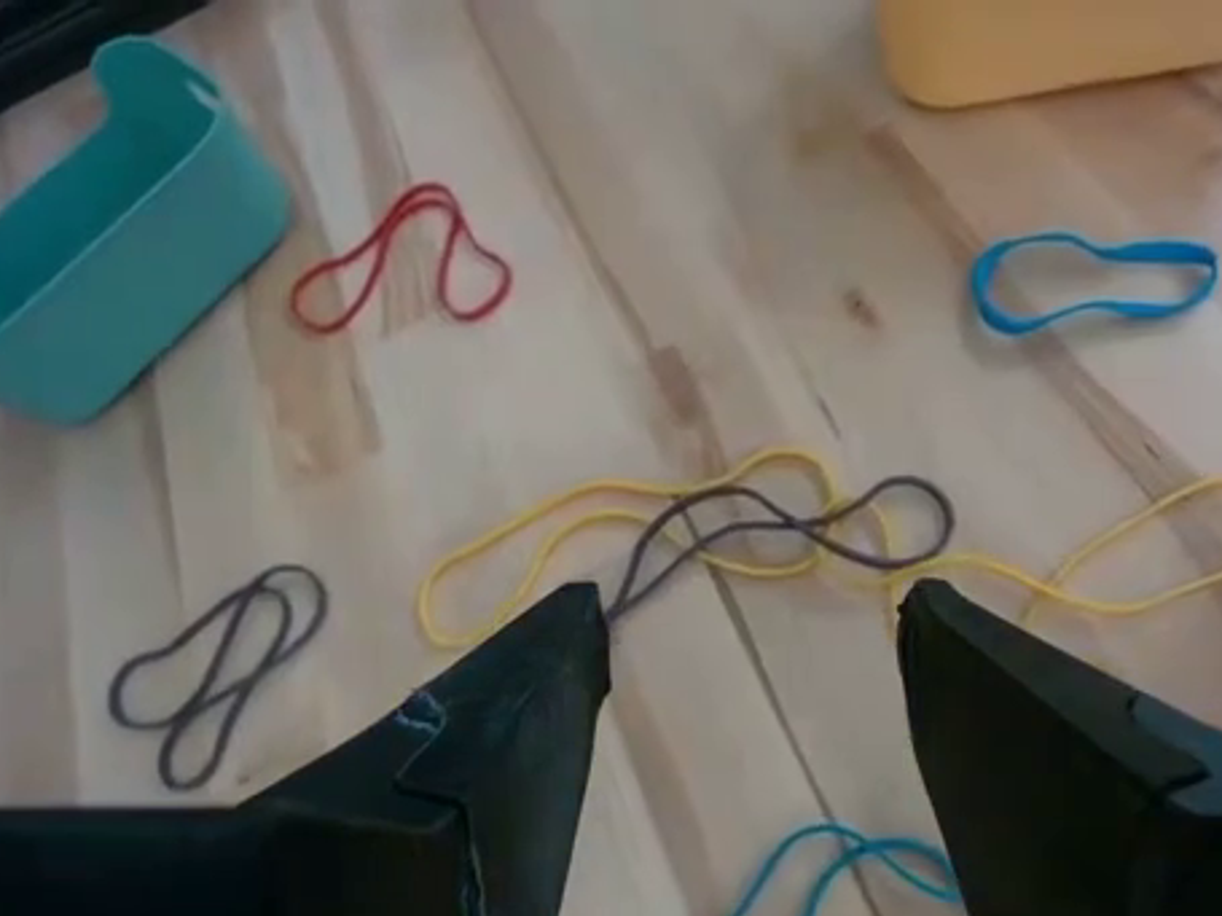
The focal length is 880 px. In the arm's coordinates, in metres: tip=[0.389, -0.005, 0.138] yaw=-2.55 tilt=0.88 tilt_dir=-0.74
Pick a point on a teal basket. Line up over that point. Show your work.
Teal basket: at (33, 318)
Where the gripper would land: (869, 787)
Offset right in the picture ≈ -0.275 m
Offset up in the picture ≈ 0.159 m
Picture right, in the arm's axes = (cos(yaw), sin(yaw)) = (cos(-2.55), sin(-2.55)) = (-0.830, -0.558)
Picture up, in the arm's axes = (-sin(yaw), cos(yaw)) = (0.558, -0.830)
Move = offset right × picture right + offset up × picture up = -0.275 × (-0.830, -0.558) + 0.159 × (0.558, -0.830) = (0.317, 0.021) m
Target = tip + move = (0.389, -0.005) + (0.317, 0.021) = (0.706, 0.016) m
Distance to move = √(0.317² + 0.021²) = 0.318 m
Lined up before moving (within 0.02 m)? 0.318 ≥ 0.02, so no
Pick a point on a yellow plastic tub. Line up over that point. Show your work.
Yellow plastic tub: at (976, 52)
Where the gripper would land: (869, 787)
Offset right in the picture ≈ 0.060 m
Offset up in the picture ≈ 0.227 m
Picture right, in the arm's axes = (cos(yaw), sin(yaw)) = (cos(-2.55), sin(-2.55)) = (-0.830, -0.558)
Picture up, in the arm's axes = (-sin(yaw), cos(yaw)) = (0.558, -0.830)
Move = offset right × picture right + offset up × picture up = 0.060 × (-0.830, -0.558) + 0.227 × (0.558, -0.830) = (0.077, -0.222) m
Target = tip + move = (0.389, -0.005) + (0.077, -0.222) = (0.466, -0.227) m
Distance to move = √(0.077² + (-0.222)²) = 0.235 m
Lined up before moving (within 0.02 m)? 0.235 ≥ 0.02, so no
